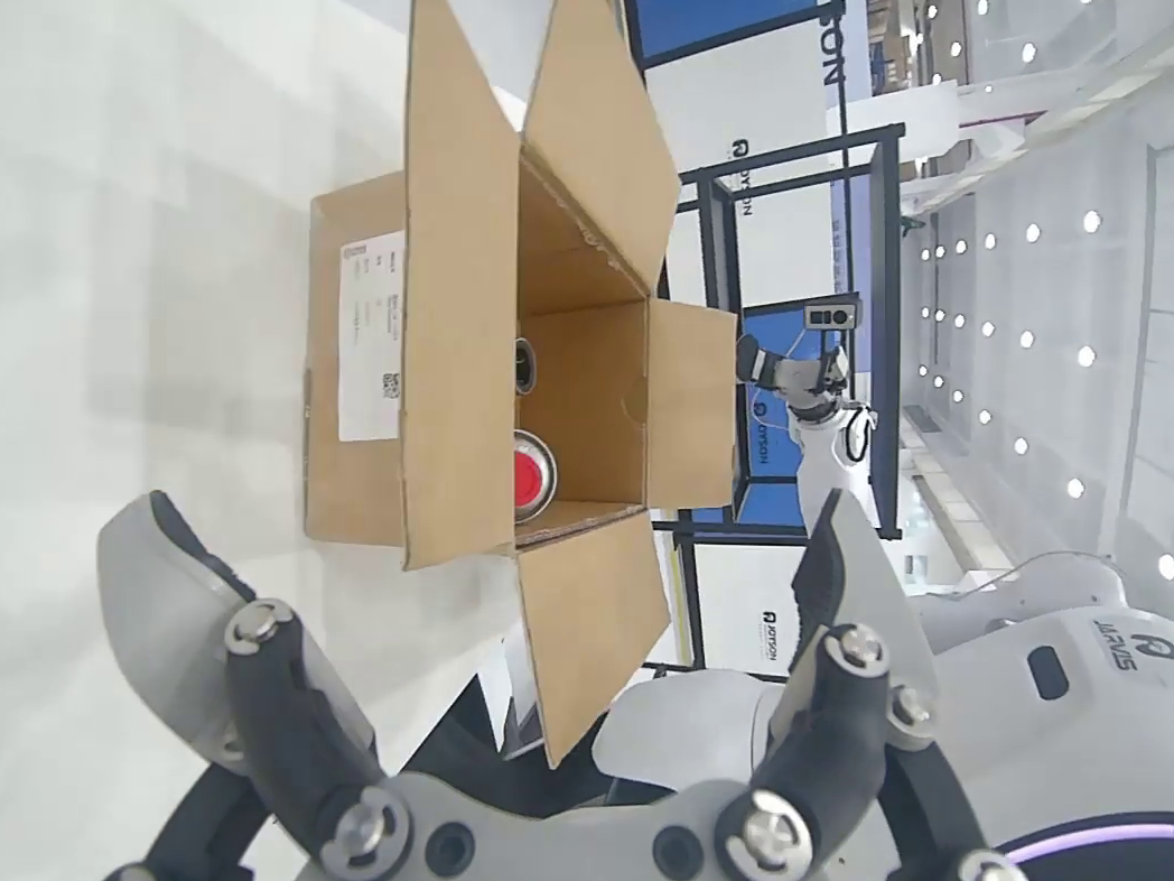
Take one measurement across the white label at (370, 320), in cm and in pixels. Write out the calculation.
Physical span ≈ 13.0 cm
Edge pixels: (367, 439), (373, 236)
Span in the image = √((373 − 367)² + (439 − 236)²) = 203 px
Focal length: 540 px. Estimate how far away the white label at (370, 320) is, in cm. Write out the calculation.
Depth = focal length × physical span / span in the image = 540 × 13.0 / 203 = 34.6 cm
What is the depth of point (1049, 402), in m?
4.520
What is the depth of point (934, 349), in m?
6.093
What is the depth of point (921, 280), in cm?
597.9
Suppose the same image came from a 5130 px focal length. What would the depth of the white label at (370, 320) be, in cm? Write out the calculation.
Depth = focal length × physical span / span in the image = 5130 × 13.0 / 203 = 328.5 cm
